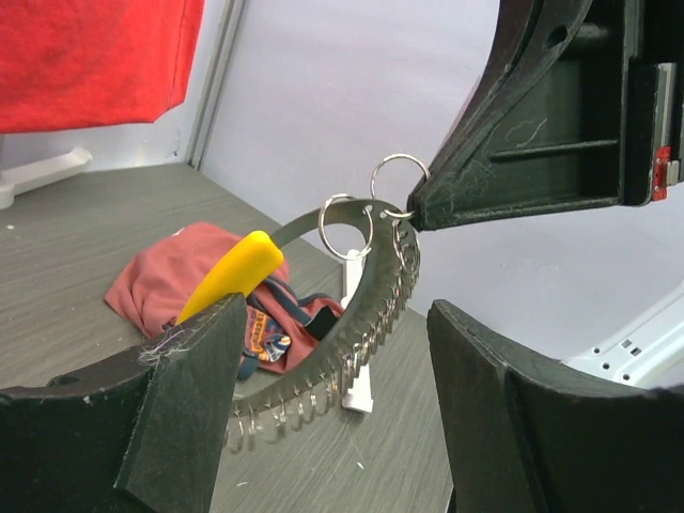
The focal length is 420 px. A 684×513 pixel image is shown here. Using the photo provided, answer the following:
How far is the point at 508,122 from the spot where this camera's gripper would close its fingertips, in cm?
9.1

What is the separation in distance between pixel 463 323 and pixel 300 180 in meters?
0.743

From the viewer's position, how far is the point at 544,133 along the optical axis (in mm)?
156

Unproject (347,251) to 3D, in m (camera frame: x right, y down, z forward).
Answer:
(0.010, -0.013, 0.806)

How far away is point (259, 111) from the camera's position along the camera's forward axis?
0.828 meters

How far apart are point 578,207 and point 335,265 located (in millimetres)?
612

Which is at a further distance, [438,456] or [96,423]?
[438,456]

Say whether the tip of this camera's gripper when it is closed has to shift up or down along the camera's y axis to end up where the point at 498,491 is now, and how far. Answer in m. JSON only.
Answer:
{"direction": "down", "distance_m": 0.031}

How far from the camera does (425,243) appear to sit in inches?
30.14

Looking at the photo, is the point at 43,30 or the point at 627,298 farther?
the point at 627,298

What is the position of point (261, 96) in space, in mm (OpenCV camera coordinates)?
(-159, -316, 817)

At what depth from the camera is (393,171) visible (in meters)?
0.748

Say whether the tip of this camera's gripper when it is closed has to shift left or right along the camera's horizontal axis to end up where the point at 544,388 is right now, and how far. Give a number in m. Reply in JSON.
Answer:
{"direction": "right", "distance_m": 0.035}

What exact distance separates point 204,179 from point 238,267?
2.511 feet

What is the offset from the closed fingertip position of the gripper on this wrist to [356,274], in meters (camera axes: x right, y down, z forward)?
(0.026, 0.010, 0.555)

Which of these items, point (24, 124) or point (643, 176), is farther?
point (24, 124)

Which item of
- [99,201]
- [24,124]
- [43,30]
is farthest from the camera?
[99,201]

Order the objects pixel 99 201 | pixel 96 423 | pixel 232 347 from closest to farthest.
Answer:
pixel 96 423, pixel 232 347, pixel 99 201

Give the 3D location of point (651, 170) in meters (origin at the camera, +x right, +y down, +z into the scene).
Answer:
(0.112, -0.032, 0.150)

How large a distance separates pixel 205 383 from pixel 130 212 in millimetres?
610

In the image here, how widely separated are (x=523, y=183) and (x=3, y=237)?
56.8 cm

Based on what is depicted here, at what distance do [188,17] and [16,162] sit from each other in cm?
32.4

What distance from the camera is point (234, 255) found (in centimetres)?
13.8

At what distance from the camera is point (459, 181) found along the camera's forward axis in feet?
0.490

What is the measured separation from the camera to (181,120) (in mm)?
833

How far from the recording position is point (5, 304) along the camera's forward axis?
412 millimetres

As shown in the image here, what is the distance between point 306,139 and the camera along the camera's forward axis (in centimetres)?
80.2
